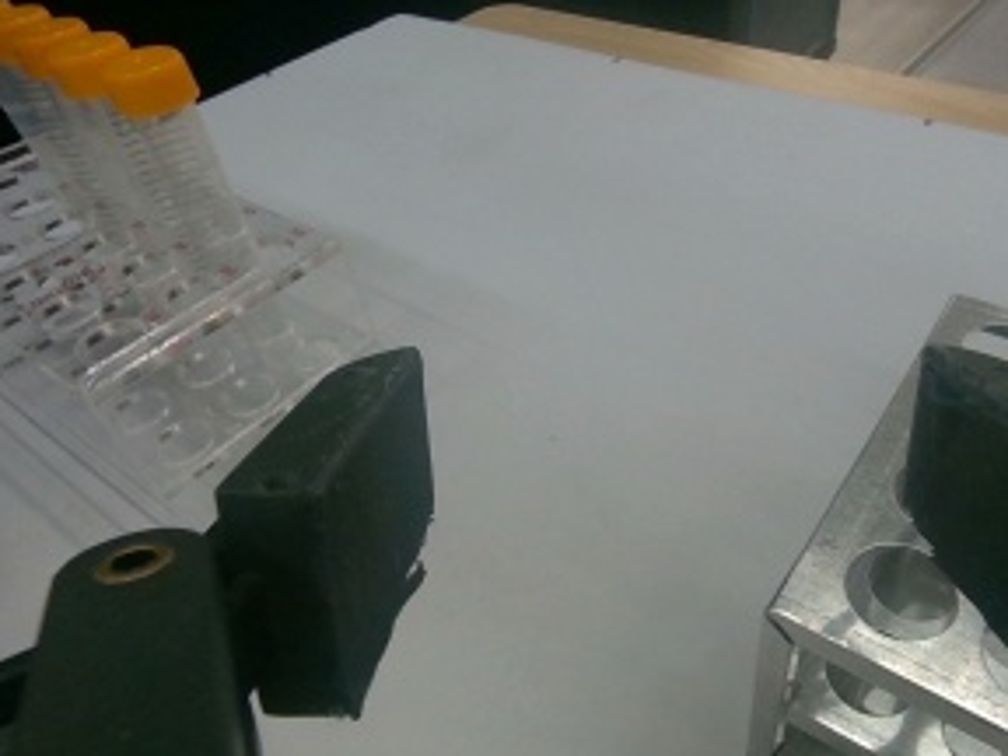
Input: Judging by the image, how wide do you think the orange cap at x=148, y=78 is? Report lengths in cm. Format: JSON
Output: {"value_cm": 2.1}
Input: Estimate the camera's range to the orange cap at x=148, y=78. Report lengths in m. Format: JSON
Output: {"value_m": 0.194}
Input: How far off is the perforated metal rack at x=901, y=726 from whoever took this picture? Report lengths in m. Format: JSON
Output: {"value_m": 0.150}
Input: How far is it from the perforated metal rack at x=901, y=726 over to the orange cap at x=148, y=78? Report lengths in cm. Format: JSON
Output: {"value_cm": 23.4}
